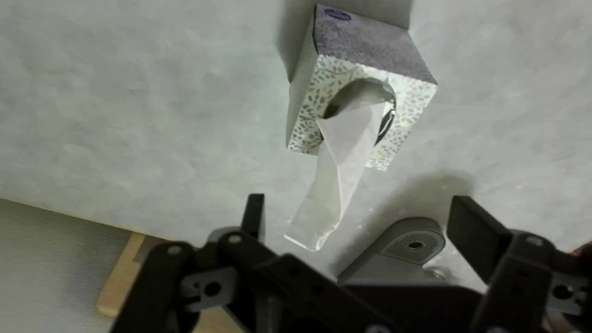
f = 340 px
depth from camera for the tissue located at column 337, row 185 26.1 cm
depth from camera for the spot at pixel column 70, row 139 53.5 cm
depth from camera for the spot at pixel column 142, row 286 9.2 cm
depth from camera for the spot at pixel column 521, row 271 9.2 cm
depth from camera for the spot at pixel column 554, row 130 48.2 cm
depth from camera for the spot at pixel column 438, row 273 75.4 cm
